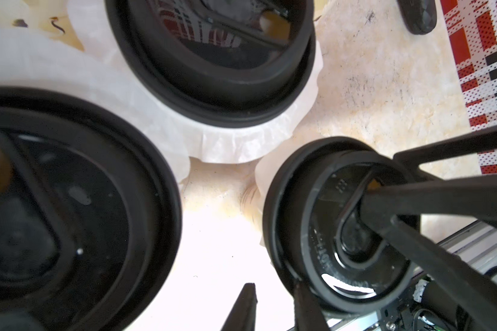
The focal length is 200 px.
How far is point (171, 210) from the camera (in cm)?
7.5
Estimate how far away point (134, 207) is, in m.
0.062
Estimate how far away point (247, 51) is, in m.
0.070
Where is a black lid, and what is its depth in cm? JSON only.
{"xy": [228, 75], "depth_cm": 6.7}
